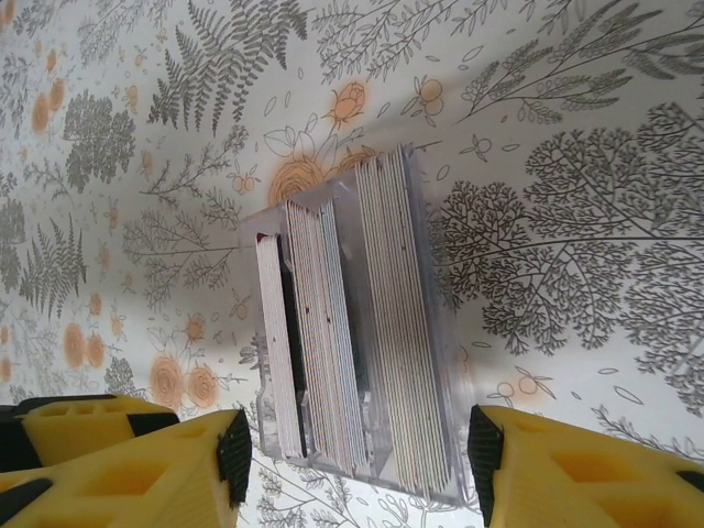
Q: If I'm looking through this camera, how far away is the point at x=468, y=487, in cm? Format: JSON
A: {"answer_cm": 17.9}
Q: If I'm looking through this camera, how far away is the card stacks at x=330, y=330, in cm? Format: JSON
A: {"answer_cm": 13.6}
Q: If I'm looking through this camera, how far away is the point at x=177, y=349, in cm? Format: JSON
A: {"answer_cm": 29.6}
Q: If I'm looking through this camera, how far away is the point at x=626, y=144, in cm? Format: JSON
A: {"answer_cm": 14.8}
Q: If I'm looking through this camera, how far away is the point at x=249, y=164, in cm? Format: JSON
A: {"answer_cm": 25.5}
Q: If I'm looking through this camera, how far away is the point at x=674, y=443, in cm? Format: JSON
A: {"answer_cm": 14.0}
